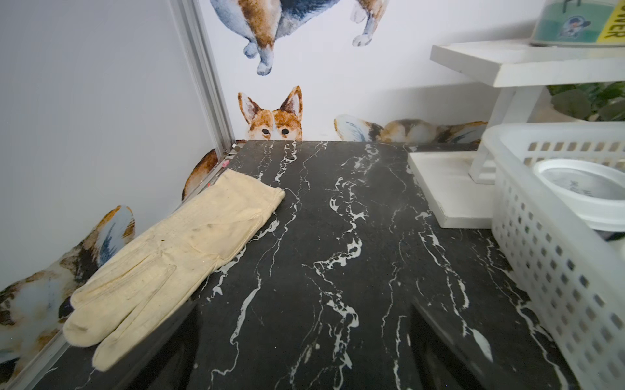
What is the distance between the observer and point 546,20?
206 millimetres

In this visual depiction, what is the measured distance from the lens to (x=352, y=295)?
0.205 metres

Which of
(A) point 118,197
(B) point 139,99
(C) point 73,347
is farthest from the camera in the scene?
(B) point 139,99

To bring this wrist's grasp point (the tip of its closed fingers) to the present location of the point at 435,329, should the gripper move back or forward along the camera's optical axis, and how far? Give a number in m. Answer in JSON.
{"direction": "back", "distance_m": 0.019}

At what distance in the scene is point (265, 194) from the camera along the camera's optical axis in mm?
315

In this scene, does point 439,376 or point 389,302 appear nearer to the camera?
point 439,376

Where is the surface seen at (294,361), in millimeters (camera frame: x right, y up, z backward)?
(-9, -124, -168)

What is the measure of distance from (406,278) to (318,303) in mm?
89

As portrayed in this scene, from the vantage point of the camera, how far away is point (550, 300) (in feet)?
0.511

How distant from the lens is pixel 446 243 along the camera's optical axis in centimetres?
24.1

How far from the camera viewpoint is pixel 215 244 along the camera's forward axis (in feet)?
0.822

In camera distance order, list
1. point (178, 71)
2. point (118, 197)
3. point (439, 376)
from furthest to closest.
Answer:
point (178, 71), point (118, 197), point (439, 376)

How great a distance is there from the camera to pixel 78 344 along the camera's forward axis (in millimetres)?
176

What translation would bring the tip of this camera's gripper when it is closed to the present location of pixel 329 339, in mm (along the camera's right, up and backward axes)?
(19, -64, -83)

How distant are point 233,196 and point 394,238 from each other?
0.227 meters

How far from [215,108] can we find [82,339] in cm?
40.1

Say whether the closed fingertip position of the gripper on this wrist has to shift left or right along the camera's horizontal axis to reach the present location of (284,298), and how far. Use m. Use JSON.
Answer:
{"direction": "left", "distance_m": 0.020}

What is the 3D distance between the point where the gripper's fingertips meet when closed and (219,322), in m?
0.140

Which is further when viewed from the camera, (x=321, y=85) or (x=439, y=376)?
(x=321, y=85)

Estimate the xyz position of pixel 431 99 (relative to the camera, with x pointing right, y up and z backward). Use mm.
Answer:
(234, 159, -406)

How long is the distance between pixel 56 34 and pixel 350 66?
0.390m

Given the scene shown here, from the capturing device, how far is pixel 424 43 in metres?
0.363

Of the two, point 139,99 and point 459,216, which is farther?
point 139,99

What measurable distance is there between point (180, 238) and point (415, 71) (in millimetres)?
444

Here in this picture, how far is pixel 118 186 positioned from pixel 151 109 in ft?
0.403

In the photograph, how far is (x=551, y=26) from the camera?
0.666 ft

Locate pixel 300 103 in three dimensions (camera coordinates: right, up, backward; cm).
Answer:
(-1.2, 17.1, -46.1)
